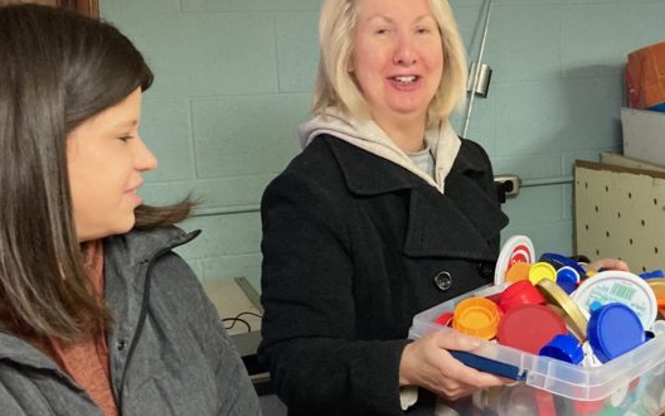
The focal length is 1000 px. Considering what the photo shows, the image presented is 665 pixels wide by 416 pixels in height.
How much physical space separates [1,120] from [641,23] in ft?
6.79

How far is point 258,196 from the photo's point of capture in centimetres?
244

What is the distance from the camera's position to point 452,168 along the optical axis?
161cm

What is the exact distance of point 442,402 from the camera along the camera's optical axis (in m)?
1.39

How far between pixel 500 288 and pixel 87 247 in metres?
0.56

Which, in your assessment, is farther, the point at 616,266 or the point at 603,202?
the point at 603,202

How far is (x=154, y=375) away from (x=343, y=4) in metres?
0.72

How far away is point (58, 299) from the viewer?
1.07m

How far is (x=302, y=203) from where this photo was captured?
4.73 ft

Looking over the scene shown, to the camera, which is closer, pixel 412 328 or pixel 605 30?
pixel 412 328

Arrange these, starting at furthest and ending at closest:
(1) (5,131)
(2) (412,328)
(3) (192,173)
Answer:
(3) (192,173) → (2) (412,328) → (1) (5,131)

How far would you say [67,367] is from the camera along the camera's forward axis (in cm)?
112

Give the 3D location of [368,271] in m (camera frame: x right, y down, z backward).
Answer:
(0.05, 0.09, -1.45)

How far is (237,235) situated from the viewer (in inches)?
96.3

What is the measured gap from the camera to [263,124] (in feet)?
7.96

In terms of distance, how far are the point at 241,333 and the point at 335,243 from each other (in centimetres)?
68

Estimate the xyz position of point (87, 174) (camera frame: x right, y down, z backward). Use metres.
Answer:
(-0.25, -0.03, -1.07)

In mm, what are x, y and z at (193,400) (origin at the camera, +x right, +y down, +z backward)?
(-157, 219, -1161)

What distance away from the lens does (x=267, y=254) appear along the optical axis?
1467 millimetres

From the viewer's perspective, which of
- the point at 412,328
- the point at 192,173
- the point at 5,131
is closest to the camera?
the point at 5,131

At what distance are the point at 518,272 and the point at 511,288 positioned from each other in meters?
0.08

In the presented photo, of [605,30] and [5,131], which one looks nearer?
[5,131]

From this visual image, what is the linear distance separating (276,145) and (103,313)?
1.36 m
